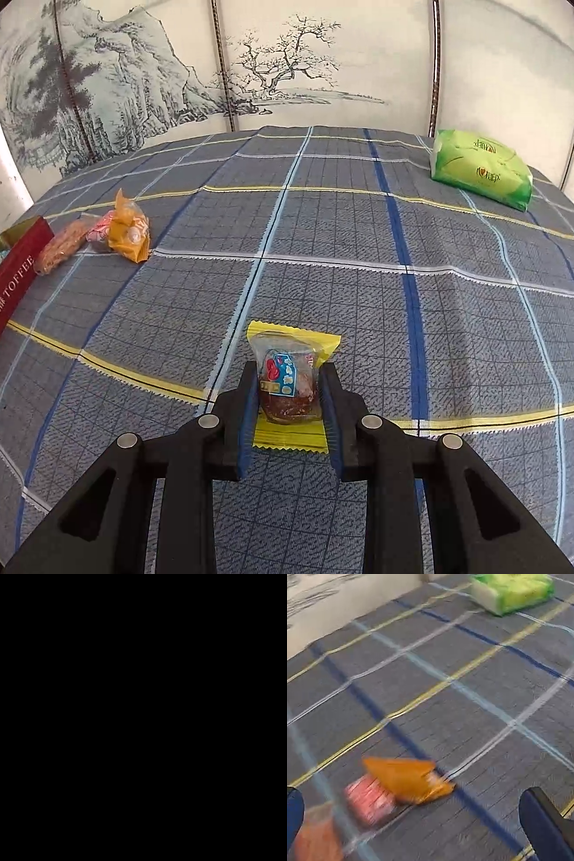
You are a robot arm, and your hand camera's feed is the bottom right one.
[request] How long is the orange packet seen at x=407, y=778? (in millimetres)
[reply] roughly 76 mm
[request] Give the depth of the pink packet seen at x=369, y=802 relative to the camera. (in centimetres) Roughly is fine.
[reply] roughly 25 cm
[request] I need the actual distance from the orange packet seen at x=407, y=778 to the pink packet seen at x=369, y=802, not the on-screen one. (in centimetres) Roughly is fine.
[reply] roughly 4 cm
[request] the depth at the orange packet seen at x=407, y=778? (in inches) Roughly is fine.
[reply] roughly 10 in
